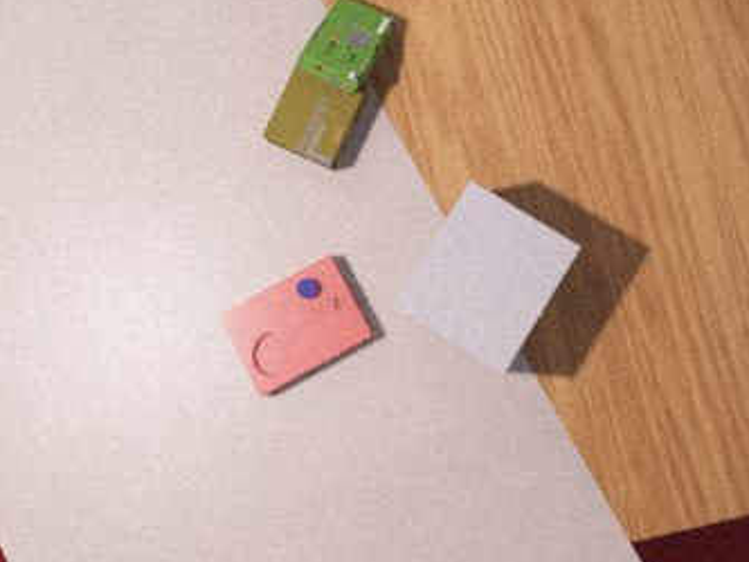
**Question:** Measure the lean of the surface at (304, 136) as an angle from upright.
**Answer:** 90 deg

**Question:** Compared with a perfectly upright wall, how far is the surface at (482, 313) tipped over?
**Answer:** 90 deg

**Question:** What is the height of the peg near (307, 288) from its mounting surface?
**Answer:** 6 millimetres

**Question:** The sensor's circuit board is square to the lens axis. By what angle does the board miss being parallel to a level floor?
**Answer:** 7 deg

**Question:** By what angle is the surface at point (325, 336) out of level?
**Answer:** 0 deg

